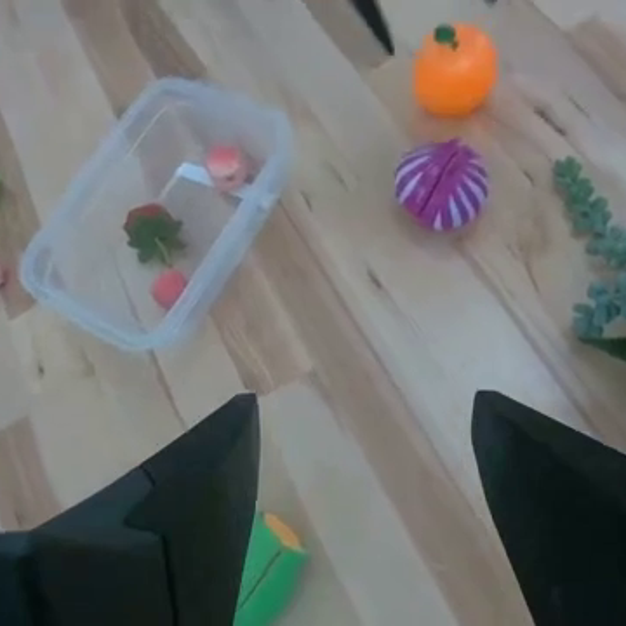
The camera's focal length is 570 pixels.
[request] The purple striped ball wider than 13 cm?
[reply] no
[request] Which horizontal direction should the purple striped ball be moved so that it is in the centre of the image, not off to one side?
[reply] left
